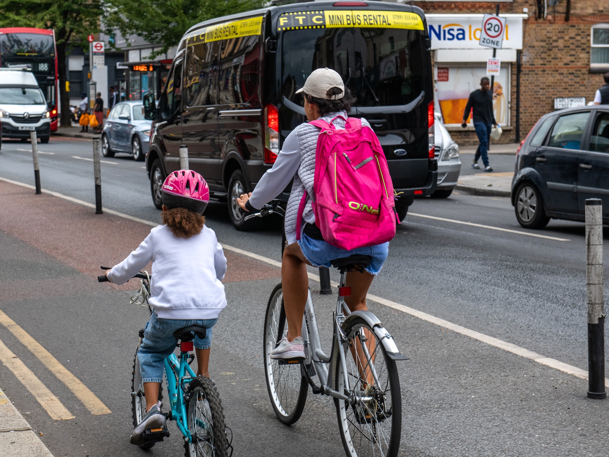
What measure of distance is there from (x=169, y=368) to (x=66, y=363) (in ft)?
6.69

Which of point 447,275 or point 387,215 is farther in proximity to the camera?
point 447,275

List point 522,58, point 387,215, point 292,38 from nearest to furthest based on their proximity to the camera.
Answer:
point 387,215
point 292,38
point 522,58

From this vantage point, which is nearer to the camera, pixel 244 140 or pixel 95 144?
pixel 244 140

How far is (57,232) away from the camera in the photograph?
11.5 metres

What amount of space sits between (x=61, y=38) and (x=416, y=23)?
37367 mm

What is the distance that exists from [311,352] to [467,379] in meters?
1.47

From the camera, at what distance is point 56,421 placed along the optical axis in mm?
4657

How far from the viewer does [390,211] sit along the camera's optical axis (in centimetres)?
384

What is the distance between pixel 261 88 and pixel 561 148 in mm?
4098

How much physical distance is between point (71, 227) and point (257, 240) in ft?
9.19

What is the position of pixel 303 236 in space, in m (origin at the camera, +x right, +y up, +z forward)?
(-0.01, -0.04, 4.11)

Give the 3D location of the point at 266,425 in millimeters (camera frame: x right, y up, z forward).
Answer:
(-201, -1032, 4634)

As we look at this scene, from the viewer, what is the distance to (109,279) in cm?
404

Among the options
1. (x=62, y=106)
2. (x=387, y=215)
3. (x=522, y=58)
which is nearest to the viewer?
(x=387, y=215)

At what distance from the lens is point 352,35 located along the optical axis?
10.5 metres

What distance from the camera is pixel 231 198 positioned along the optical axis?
1184 centimetres

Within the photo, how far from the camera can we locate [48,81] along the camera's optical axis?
40.0 m

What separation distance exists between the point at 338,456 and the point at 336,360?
0.55 metres

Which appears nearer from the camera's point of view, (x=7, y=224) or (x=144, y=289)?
(x=144, y=289)

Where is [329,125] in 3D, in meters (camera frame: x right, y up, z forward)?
(0.11, 0.46, 3.99)

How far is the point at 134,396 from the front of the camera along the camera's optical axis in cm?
426

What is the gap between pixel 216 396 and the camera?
351 centimetres
